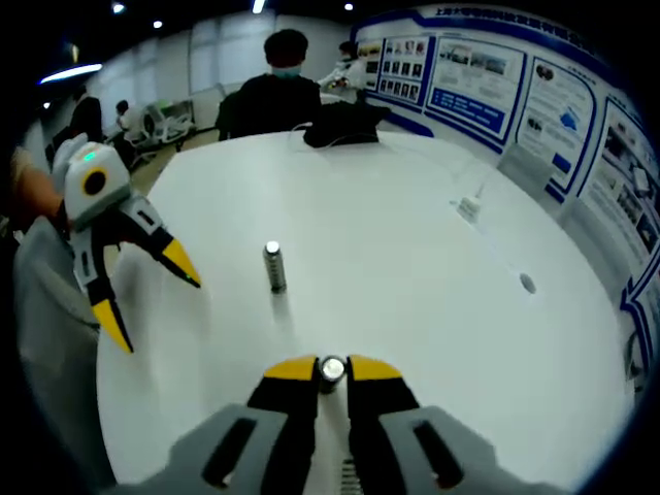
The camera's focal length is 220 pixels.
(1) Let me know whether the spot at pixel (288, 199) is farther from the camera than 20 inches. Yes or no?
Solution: No
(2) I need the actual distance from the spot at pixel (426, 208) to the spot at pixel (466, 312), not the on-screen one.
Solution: ~8 inches
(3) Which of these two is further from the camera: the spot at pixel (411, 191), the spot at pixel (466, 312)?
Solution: The spot at pixel (411, 191)
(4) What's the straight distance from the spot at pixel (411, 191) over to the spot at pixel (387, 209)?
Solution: ~4 inches
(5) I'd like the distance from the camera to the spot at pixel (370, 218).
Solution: ~12 inches
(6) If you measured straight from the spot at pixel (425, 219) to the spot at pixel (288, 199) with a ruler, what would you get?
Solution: ~9 inches
